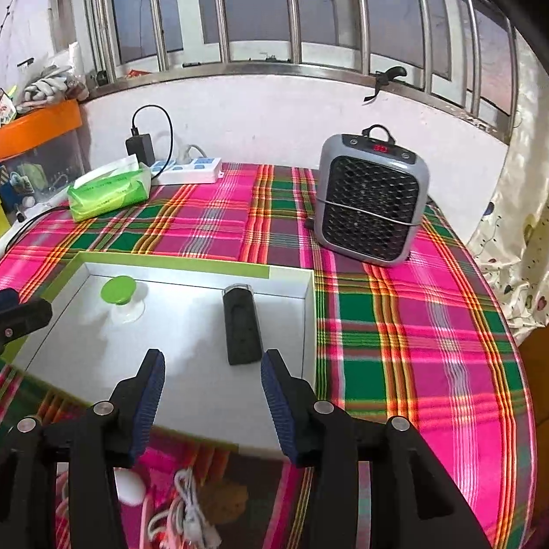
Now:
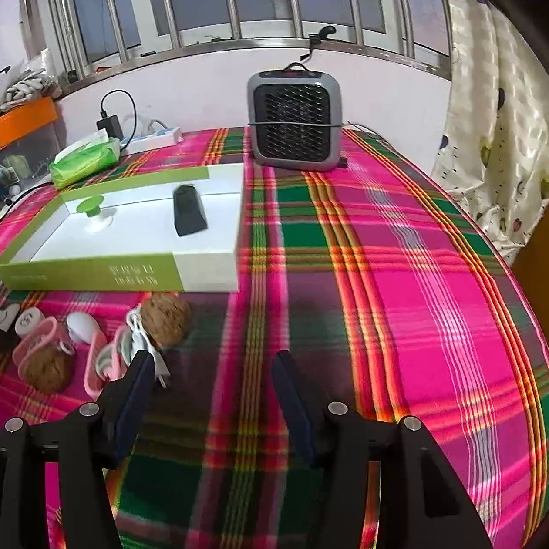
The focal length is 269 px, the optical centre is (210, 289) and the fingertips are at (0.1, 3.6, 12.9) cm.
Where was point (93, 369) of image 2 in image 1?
[146, 539]
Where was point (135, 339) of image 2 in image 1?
[189, 514]
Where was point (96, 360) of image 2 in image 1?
[148, 528]
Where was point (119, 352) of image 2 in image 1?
[174, 527]
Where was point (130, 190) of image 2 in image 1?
[168, 271]
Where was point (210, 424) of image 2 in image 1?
out of view
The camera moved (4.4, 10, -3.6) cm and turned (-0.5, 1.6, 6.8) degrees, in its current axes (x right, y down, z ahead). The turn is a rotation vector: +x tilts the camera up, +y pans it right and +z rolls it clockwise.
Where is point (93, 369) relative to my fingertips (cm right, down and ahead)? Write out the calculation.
In image 1: (146, 539)
Lens distortion: too large to triangulate
Depth by eye ≈ 13.7 cm
Right of the camera ≈ -6.6 cm
Down from the camera ≈ 4.6 cm
From the fingertips = (right, down, depth) - fingertips = (-6.6, 4.6, 13.7) - (0.1, 3.6, 12.9) = (-6.7, 1.0, 0.8) cm
If I closed now, would that point be between the fingertips? no
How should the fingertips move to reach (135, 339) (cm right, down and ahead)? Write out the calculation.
In image 1: (189, 514)
Lens distortion: too large to triangulate
Depth by eye ≈ 15.1 cm
Right of the camera ≈ -4.4 cm
Down from the camera ≈ 3.0 cm
From the fingertips = (right, down, depth) - fingertips = (-4.4, 3.0, 15.1) - (0.1, 3.6, 12.9) = (-4.5, -0.6, 2.2) cm
If I closed now, would that point be between the fingertips? no
